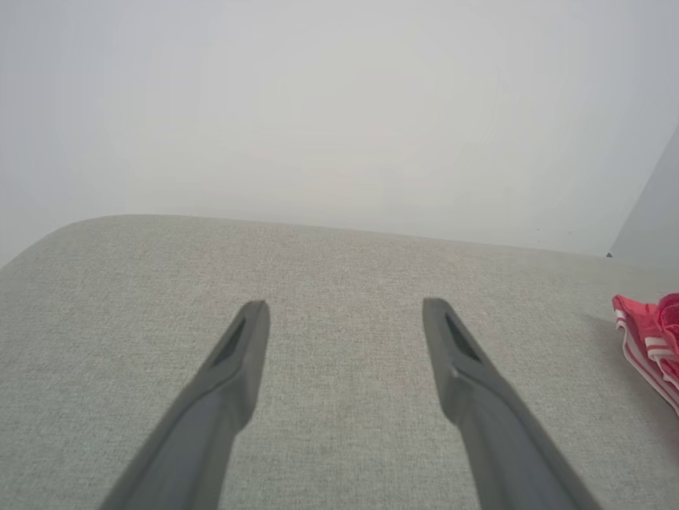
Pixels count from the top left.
what is distance of the spot at pixel (602, 304) to the camera
Use centimetres.
37.6
what is distance of the spot at pixel (397, 280) to the camera
Use centimetres.
37.9
what is distance of the spot at pixel (39, 210) to the camera
Use centimetres.
66.6
